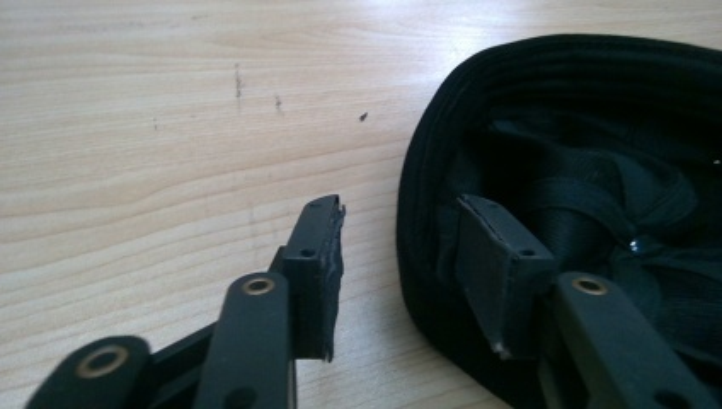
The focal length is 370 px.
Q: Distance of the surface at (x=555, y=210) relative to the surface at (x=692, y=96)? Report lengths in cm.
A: 11.9
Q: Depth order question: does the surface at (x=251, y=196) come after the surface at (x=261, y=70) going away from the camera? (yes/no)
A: No.
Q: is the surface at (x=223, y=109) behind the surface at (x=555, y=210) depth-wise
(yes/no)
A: Yes.
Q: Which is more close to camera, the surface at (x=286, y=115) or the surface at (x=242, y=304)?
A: surface at (x=242, y=304)
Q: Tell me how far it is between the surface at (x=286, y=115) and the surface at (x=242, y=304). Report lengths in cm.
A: 15.2
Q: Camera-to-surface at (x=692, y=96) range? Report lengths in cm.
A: 17.5
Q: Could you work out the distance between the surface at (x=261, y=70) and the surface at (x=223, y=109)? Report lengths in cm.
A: 3.7
